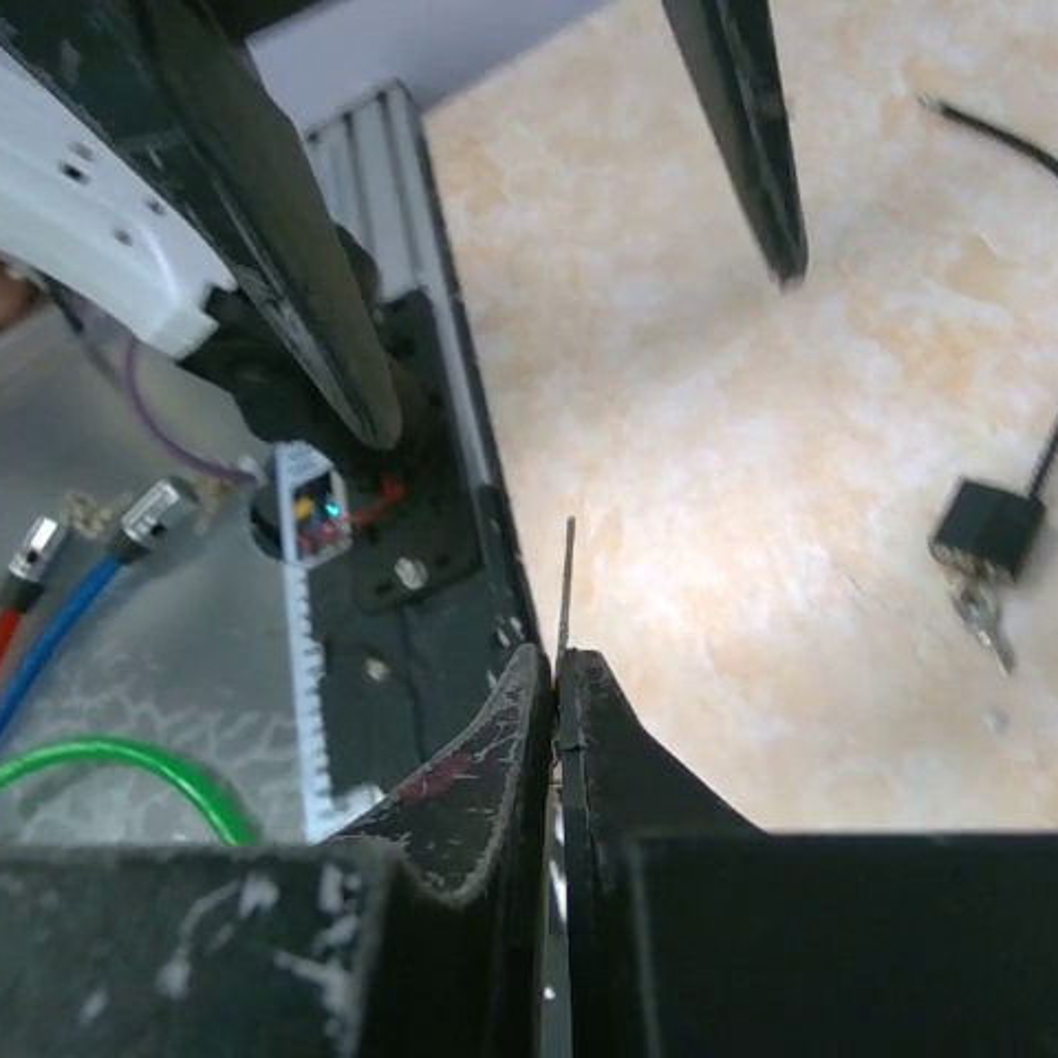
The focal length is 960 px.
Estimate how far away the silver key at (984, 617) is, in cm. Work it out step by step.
True span ≈ 3.8 cm
Endpoints: (966, 579), (1011, 670)
Span in the image = √((1011 - 966)² + (670 - 579)²) = 102 px
Depth = focal length × true span / span in the image = 960 × 3.8 / 102 = 35.8 cm
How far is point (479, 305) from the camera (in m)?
0.550
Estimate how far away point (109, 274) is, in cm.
37.3
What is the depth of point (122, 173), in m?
0.366
